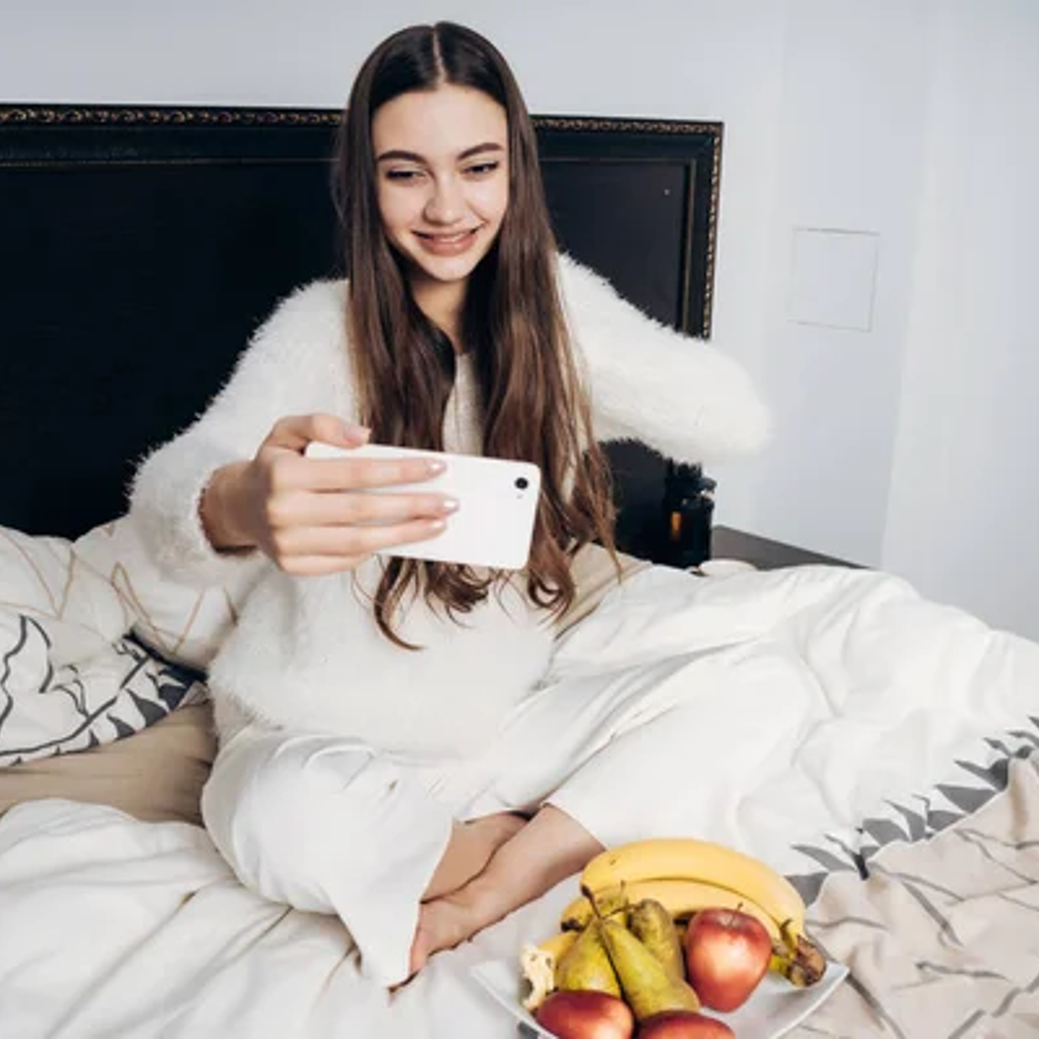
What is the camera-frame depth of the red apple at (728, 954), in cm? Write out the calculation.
Edges: (728, 909), (728, 1013)
True span across the view: about 7.9 cm
Apparent span = 1013 - 909 = 104 px
Focal length: about 1220 px
Depth = focal length * true span / apparent span = 1220 * 7.9 / 104 = 92.7 cm
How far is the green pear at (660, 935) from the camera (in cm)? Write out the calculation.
Edges: (628, 911), (684, 975)
True span across the view: about 6.7 cm
Apparent span = sqrt((684 - 628)^2 + (975 - 911)^2) = 85 px
Depth = focal length * true span / apparent span = 1220 * 6.7 / 85 = 96.2 cm
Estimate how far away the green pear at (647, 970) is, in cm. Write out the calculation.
Edges: (598, 922), (696, 1013)
True span across the view: about 9.9 cm
Apparent span = sqrt((696 - 598)^2 + (1013 - 922)^2) = 134 px
Depth = focal length * true span / apparent span = 1220 * 9.9 / 134 = 90.1 cm
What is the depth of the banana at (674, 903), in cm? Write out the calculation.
Edges: (566, 907), (781, 923)
True span across the view: about 18.9 cm
Apparent span = sqrt((781 - 566)^2 + (923 - 907)^2) = 216 px
Depth = focal length * true span / apparent span = 1220 * 18.9 / 216 = 106.8 cm
